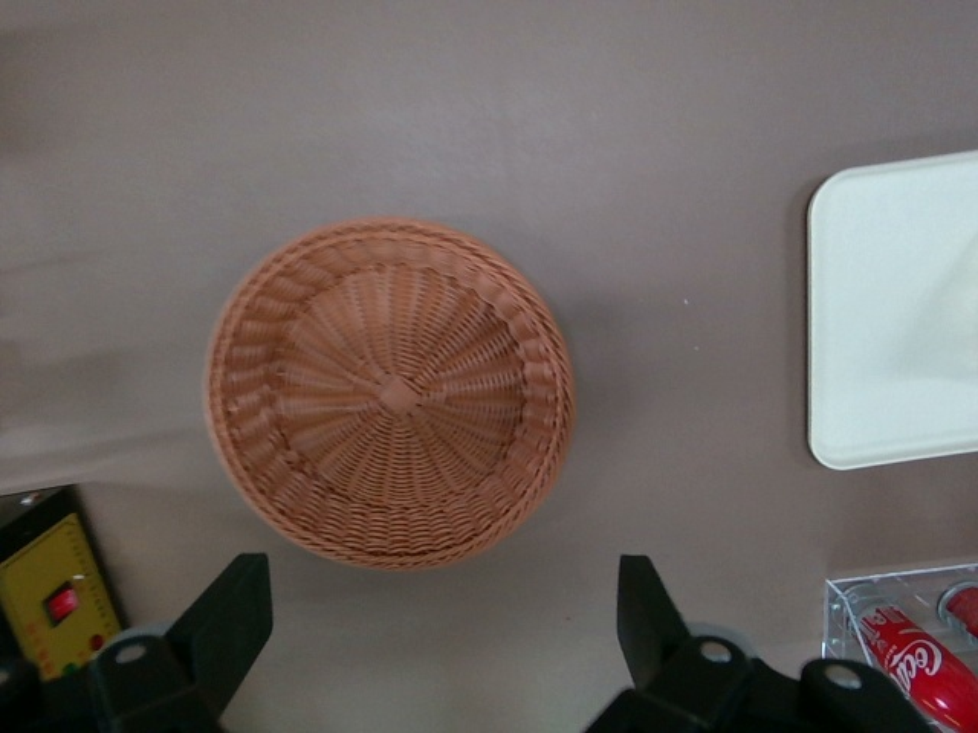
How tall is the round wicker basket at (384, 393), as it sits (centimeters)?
5.6 centimeters
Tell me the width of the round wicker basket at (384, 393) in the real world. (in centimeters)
28.9 centimeters
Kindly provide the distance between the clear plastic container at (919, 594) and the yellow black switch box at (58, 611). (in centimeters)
79.8 centimeters
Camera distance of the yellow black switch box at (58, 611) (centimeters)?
49.8 centimeters
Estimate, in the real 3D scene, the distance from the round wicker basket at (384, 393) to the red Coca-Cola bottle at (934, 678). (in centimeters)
51.1 centimeters
